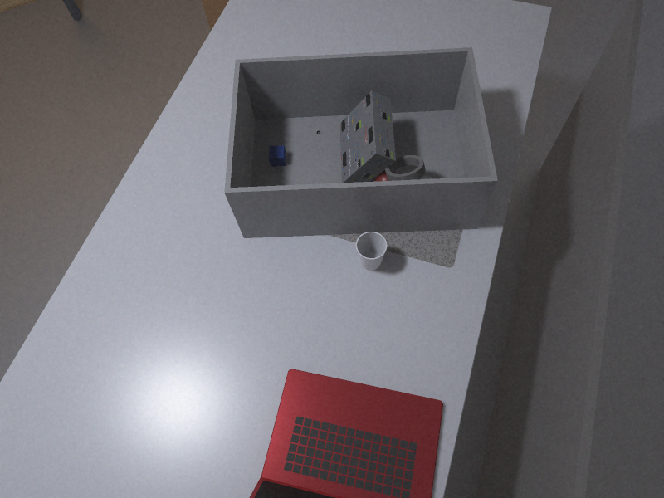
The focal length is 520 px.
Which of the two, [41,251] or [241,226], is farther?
[41,251]

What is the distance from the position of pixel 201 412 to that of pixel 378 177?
2.332ft

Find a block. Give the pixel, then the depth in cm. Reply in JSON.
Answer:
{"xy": [277, 155], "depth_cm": 141.2}

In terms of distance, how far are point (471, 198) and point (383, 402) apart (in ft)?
1.64

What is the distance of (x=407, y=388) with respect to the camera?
1.17 m

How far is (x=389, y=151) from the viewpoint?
128.4 centimetres

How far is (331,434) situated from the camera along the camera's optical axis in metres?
1.12

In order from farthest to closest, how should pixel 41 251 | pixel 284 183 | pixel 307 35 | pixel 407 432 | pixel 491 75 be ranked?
pixel 41 251
pixel 307 35
pixel 491 75
pixel 284 183
pixel 407 432

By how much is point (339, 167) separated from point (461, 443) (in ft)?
3.65

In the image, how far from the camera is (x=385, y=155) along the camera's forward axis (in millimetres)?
1269

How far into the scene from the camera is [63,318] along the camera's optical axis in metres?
1.28

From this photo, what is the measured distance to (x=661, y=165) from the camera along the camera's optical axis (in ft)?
7.70

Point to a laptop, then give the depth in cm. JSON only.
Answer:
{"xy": [349, 441], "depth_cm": 111.1}

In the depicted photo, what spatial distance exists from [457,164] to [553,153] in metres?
0.96

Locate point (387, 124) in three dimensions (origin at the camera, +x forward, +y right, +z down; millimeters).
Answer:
(1321, 139, -316)

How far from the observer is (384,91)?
1.43 metres

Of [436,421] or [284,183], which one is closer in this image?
[436,421]

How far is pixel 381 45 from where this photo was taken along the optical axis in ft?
5.36

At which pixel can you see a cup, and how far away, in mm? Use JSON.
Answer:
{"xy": [371, 249], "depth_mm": 1306}

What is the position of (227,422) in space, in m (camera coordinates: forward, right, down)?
(1.153, -0.231, 0.383)
